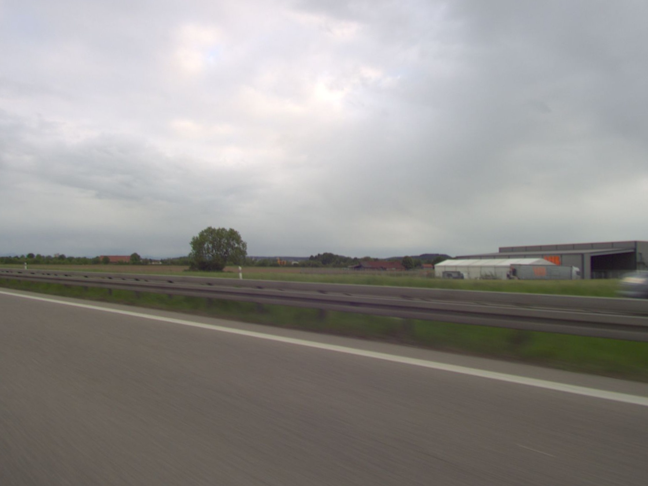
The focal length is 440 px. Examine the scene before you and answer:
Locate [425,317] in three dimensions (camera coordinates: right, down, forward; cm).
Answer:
(171, 122, 746)

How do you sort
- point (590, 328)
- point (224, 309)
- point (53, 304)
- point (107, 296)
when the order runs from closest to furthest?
1. point (590, 328)
2. point (224, 309)
3. point (53, 304)
4. point (107, 296)

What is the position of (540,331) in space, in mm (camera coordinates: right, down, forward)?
(3220, 1275, 6663)

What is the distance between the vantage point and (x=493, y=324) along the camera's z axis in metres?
6.81

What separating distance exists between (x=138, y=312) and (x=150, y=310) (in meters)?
0.40

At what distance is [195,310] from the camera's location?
11872 millimetres

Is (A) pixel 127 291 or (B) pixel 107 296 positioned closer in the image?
(A) pixel 127 291

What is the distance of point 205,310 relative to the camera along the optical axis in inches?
452

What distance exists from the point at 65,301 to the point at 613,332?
51.3 feet

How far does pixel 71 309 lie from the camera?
1243 centimetres

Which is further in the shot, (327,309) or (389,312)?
(327,309)

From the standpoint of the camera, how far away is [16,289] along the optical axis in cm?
2031

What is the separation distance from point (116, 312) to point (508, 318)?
32.0ft

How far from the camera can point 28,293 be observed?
731 inches

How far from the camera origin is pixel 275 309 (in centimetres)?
1043

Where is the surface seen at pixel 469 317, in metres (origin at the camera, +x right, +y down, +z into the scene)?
(2.28, 1.13, 6.98)

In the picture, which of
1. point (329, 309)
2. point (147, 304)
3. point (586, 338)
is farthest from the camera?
point (147, 304)

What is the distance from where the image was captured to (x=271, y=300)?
981 centimetres

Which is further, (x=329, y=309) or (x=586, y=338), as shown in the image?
(x=329, y=309)

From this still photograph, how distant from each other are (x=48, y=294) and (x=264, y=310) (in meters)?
11.3

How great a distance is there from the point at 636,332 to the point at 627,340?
0.61m

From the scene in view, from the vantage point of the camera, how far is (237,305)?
37.0 ft

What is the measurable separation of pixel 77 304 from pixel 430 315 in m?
11.7
